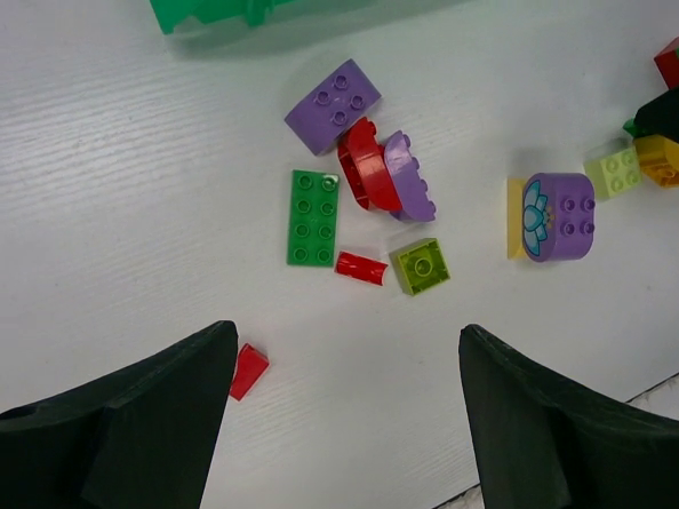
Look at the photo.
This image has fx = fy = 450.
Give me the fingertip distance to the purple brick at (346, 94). about 7.7 inches
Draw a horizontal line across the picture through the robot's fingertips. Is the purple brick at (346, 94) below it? no
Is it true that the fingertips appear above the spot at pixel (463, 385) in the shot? yes
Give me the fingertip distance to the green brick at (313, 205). about 6.5 inches
